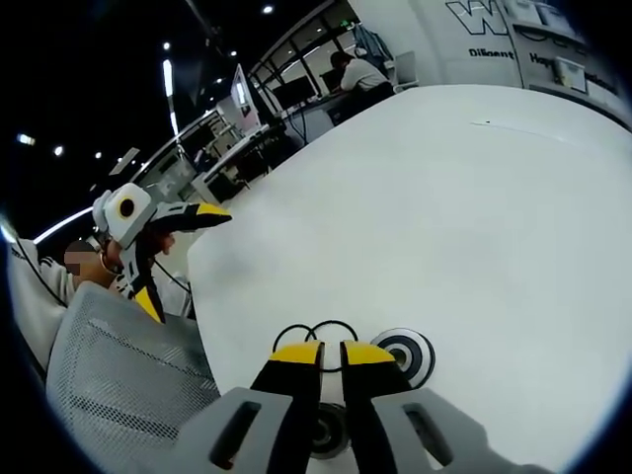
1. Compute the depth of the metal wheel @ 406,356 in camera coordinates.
Measured from the camera, the metal wheel @ 406,356 is 100 millimetres away.
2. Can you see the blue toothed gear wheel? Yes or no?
no
